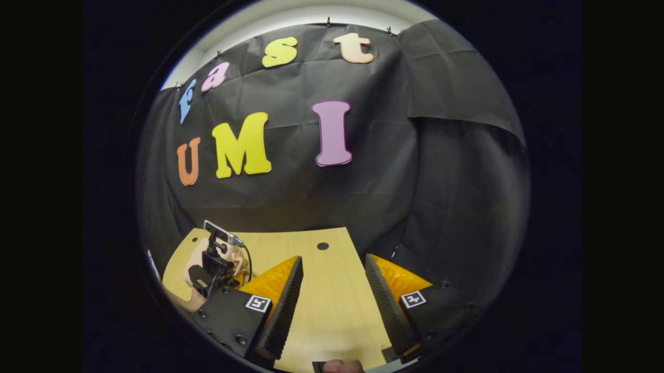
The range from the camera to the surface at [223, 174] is 74.7 centimeters.
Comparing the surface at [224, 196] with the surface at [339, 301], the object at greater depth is the surface at [224, 196].
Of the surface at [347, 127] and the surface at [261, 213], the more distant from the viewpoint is the surface at [261, 213].
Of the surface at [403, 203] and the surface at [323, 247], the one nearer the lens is the surface at [323, 247].
